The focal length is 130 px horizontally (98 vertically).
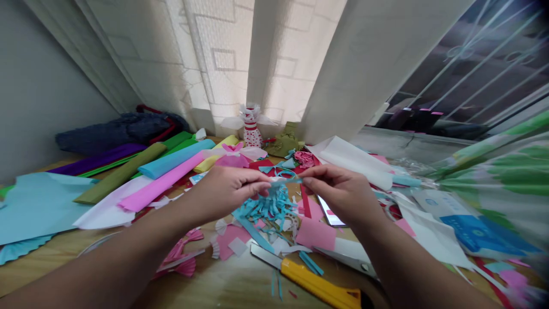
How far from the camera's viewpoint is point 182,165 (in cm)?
38.7

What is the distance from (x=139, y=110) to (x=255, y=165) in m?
0.580

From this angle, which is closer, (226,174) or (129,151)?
(226,174)

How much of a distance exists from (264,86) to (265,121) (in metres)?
0.146

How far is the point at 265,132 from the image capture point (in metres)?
0.604

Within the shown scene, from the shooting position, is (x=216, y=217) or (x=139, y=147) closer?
(x=216, y=217)

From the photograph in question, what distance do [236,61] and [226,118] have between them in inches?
8.88

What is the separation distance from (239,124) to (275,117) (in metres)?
0.146

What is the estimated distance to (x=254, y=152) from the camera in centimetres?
41.4

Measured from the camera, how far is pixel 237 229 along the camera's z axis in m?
0.286

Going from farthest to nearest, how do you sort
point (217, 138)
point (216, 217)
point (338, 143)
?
point (217, 138)
point (338, 143)
point (216, 217)

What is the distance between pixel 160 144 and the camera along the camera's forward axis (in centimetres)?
46.0

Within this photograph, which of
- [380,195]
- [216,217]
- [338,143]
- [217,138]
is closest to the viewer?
[216,217]

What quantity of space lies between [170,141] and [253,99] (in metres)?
0.376

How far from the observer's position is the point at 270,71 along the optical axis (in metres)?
0.381

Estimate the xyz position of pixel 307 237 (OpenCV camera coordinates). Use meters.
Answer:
(0.080, 0.237, 0.284)

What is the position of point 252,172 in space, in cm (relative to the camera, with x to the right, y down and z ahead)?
(-2.2, 3.2, 16.8)

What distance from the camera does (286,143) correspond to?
506 mm

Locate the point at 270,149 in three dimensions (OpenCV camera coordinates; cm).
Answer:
(0.1, -2.2, 53.3)

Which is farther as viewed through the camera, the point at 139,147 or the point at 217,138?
the point at 217,138

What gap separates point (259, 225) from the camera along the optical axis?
0.976ft

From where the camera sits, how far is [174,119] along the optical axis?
528 mm

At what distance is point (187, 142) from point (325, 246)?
0.592 m
